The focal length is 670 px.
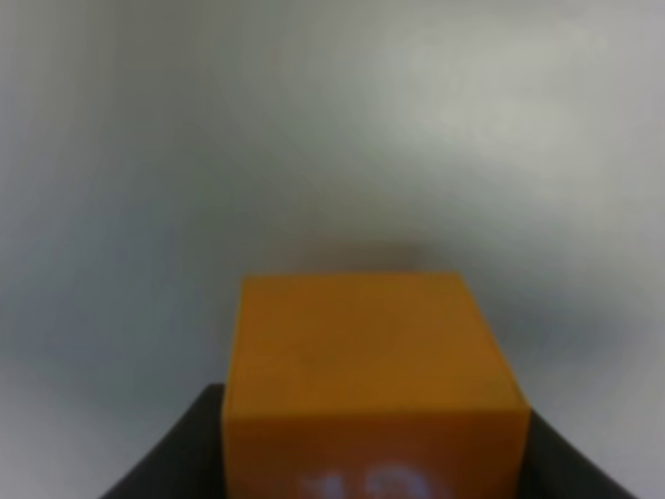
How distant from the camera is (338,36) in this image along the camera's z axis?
0.172 meters

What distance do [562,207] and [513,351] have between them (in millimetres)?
44

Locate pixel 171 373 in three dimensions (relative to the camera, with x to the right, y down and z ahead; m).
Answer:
(-0.049, 0.037, 0.206)

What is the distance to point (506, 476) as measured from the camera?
10.0 centimetres

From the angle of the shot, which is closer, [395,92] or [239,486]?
[239,486]

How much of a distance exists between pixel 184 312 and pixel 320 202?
5.2 cm

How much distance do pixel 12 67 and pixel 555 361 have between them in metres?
0.169

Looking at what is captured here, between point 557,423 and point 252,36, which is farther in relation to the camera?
point 557,423

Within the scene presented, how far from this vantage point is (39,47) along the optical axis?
177 mm

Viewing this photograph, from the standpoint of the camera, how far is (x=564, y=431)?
0.204 metres

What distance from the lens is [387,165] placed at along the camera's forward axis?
0.595 ft

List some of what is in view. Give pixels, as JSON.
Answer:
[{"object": "orange block", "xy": [372, 385]}]

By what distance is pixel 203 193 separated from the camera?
18.7 centimetres

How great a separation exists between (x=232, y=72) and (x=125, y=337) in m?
0.085

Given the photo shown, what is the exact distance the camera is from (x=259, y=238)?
0.624ft

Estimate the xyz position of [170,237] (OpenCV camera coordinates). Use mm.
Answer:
(-46, -3, 192)

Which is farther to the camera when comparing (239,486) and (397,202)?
(397,202)

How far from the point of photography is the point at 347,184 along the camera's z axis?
0.603 feet
